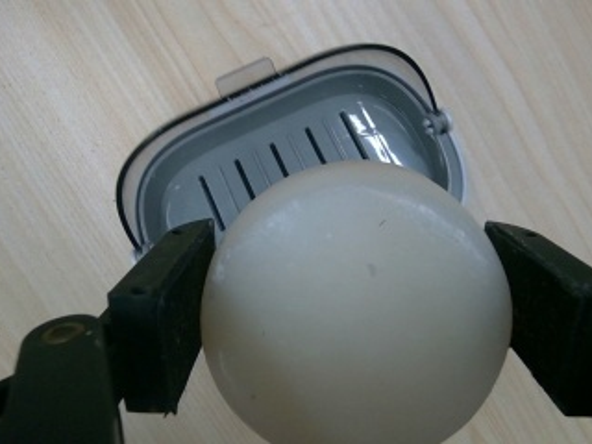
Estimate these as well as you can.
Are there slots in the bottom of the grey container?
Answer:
Yes, several slots.
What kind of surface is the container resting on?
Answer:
A light wood-grain surface.
Which is further into the scene, the spot at pixel (333, 97) or the spot at pixel (289, 217)? Use a full sentence.
Answer:
Measured from the camera, the farther of the spot at pixel (333, 97) and the spot at pixel (289, 217) is the spot at pixel (333, 97).
Estimate how far from the lens the smooth off-white rounded soap bar located at (356, 302) is. I need it in inches. Round it. Use a full sentence.
Answer:
From the viewpoint of this photo, the smooth off-white rounded soap bar located at (356, 302) is 3 inches away.
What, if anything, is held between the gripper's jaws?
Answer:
The gripper is holding a smooth, rounded off-white object that looks like a bar of soap.
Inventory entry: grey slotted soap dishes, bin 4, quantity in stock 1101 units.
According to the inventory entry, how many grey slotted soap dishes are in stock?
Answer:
The entry lists 1101 units in stock.
